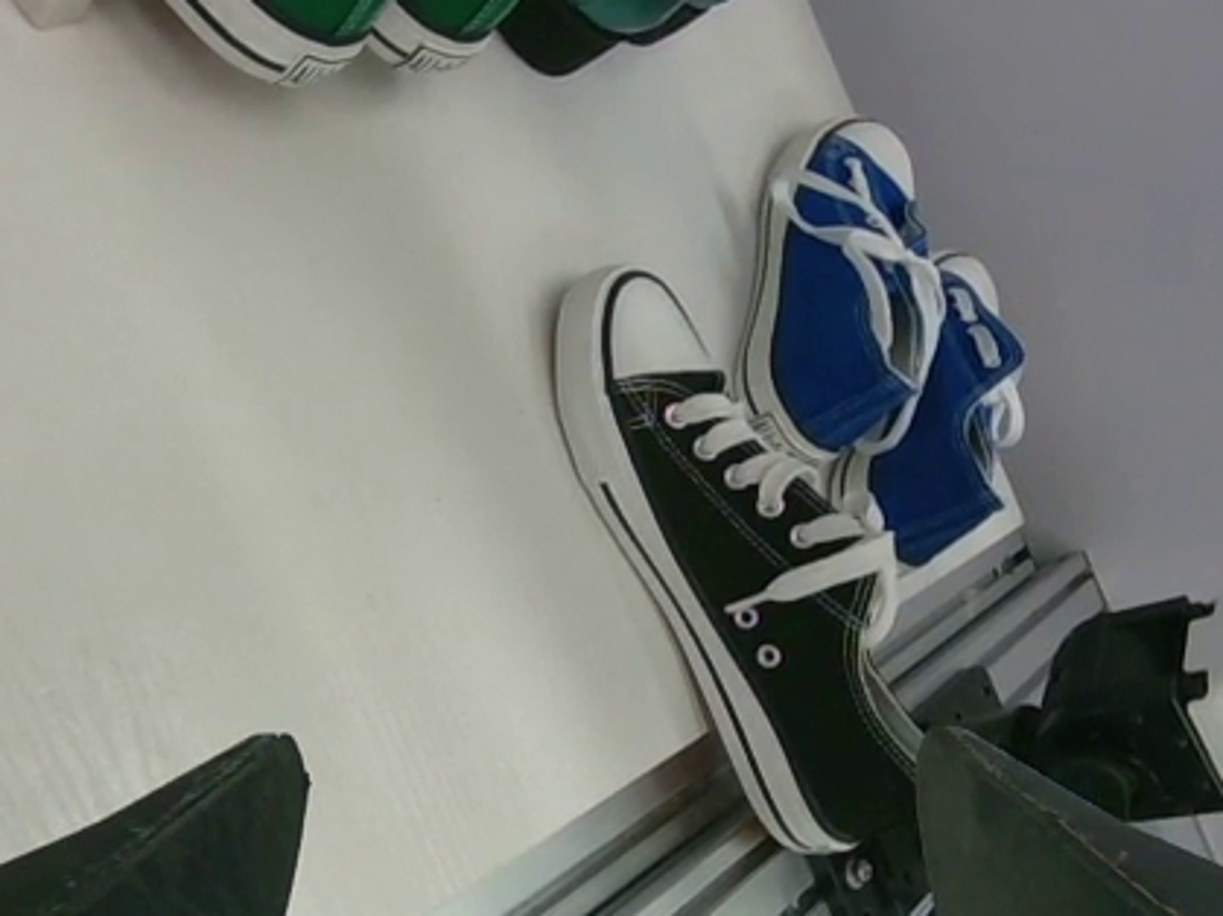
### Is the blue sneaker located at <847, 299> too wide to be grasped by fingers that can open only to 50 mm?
yep

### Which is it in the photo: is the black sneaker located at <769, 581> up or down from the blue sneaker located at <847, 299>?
down

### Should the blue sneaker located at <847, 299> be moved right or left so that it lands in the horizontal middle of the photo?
left

